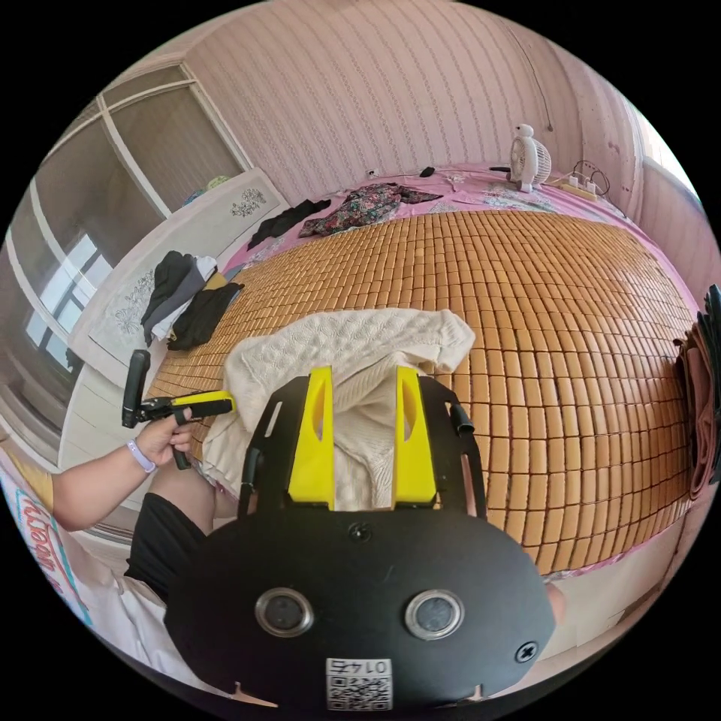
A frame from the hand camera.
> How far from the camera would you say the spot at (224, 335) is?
Approximately 588 mm.
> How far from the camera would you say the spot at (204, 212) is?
Approximately 912 mm.
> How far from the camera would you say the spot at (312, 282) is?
Approximately 542 mm.
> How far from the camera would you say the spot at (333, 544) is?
Approximately 41 mm.
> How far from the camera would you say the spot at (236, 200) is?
Approximately 1088 mm.
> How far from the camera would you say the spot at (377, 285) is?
Approximately 431 mm.
